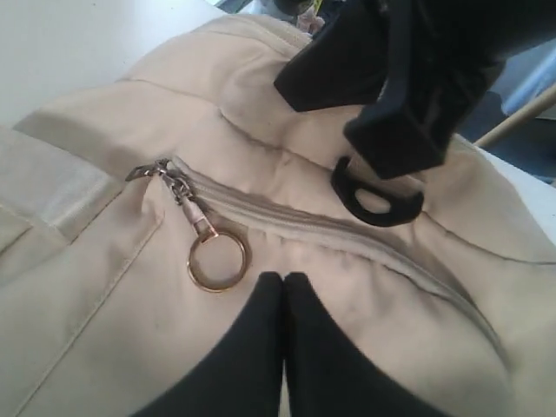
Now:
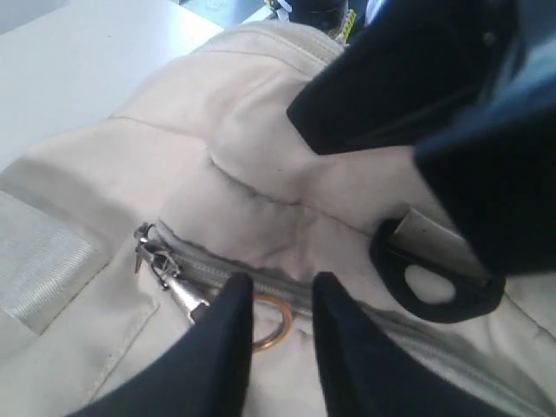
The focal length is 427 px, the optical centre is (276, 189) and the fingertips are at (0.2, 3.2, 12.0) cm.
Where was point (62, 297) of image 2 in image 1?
[88, 214]
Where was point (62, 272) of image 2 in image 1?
[89, 194]
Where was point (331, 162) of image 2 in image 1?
[304, 117]
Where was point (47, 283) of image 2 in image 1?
[78, 202]
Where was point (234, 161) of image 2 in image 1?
[237, 114]
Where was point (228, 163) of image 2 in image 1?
[232, 116]
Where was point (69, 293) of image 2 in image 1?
[93, 211]
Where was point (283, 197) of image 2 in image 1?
[270, 142]
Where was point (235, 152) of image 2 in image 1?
[237, 108]
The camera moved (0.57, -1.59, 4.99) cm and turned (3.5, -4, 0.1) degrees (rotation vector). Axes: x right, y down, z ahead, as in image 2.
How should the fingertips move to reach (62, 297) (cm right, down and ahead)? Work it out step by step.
Match in image 1: (88, 214)
Lens distortion: small
With the camera's turn undone = (88, 214) rotated by (-3.5, 4, -0.1) degrees = (122, 240)
Shift in x = 122 - 62 = 60 px
Pixels from centre = 122 - 276 = -154 px
Depth = (focal length · move right - pixels from centre · move ahead) / shift = (427 · 0.57 - (-154) · 4.99) / 60 = (243.39 - (-768.46)) / 60 = 1011.85 / 60 = 16.9 cm
Right of the camera = (x - centre x) · depth / focal length = (62 - 276) · 16.9 / 427 = -8.5 cm
Down from the camera = (y - centre y) · depth / focal length = (297 - 189) · 16.9 / 427 = 4.3 cm
Offset = (right, down, depth) - fingertips = (-8.5, 4.3, 16.9) - (0.2, 3.2, 12.0) = (-8.7, 1.1, 4.9) cm
Is that point where the fingertips would close? no
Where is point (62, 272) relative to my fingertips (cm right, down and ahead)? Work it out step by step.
Match in image 1: (89, 194)
Lens distortion: small
With the camera's turn undone = (89, 194) rotated by (-3.5, 4, -0.1) degrees = (123, 220)
Shift in x = 123 - 62 = 61 px
Pixels from centre = 123 - 276 = -153 px
Depth = (focal length · move right - pixels from centre · move ahead) / shift = (427 · 0.57 - (-153) · 4.99) / 61 = (243.39 - (-763.47)) / 61 = 1006.86 / 61 = 16.5 cm
Right of the camera = (x - centre x) · depth / focal length = (62 - 276) · 16.5 / 427 = -8.3 cm
Down from the camera = (y - centre y) · depth / focal length = (272 - 189) · 16.5 / 427 = 3.2 cm
Offset = (right, down, depth) - fingertips = (-8.3, 3.2, 16.5) - (0.2, 3.2, 12.0) = (-8.5, 0.0, 4.5) cm
Is that point where the fingertips would close? no
